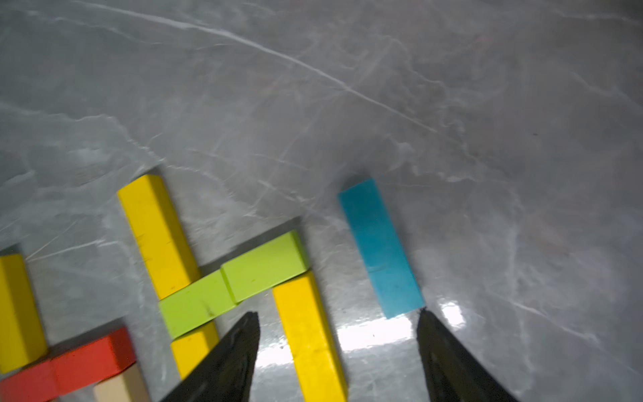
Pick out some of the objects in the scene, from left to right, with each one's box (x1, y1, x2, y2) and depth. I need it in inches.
red wooden block: [52, 328, 136, 395]; 7.3 in
yellow wooden block: [118, 175, 200, 299]; 7.1 in
green wooden block: [159, 269, 237, 339]; 6.9 in
green wooden block: [221, 230, 308, 302]; 6.6 in
yellow wooden block: [273, 270, 348, 402]; 6.5 in
blue wooden block: [339, 179, 425, 318]; 6.2 in

